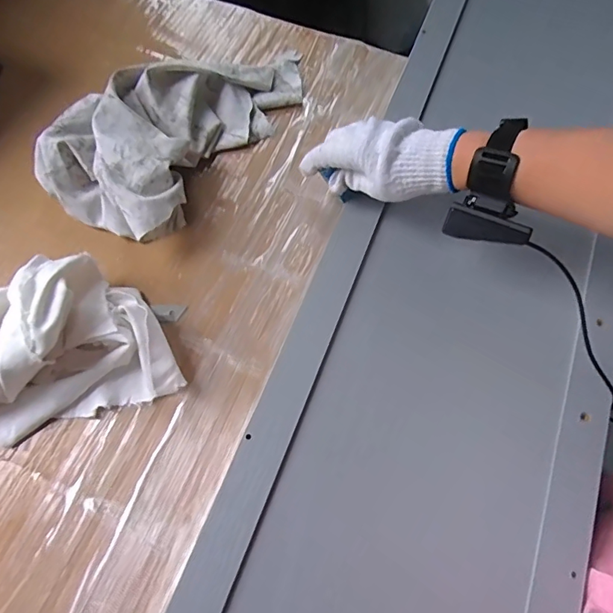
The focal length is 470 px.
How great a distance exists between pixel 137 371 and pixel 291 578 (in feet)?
1.010

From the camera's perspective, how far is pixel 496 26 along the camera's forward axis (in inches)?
27.24

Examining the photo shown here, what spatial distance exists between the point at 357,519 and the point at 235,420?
0.274 m

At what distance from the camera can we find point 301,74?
1.939 feet

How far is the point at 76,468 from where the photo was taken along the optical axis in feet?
1.348

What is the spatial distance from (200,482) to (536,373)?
404mm

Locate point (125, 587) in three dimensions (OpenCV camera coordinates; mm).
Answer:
(-144, 224, 375)

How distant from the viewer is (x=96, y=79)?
2.025 feet

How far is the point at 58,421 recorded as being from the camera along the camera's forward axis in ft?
1.401

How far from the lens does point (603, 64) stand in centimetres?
66.9

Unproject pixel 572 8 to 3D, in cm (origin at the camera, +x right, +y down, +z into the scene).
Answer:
(37.8, -42.2, 66.8)

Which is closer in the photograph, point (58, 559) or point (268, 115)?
point (58, 559)

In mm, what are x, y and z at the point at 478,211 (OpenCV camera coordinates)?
(147, -81, 402)

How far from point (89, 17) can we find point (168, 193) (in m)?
0.381

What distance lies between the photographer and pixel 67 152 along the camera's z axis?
0.476 meters

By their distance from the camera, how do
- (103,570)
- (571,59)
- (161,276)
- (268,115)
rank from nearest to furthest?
(103,570) < (161,276) < (268,115) < (571,59)

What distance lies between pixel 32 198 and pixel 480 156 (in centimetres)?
47.1

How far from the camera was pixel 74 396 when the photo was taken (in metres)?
0.427

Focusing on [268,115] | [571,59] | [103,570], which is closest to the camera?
[103,570]

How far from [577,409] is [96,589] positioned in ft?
1.431

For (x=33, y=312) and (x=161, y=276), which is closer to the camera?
(x=33, y=312)

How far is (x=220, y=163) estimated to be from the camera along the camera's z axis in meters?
0.535

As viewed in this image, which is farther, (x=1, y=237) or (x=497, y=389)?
(x=497, y=389)
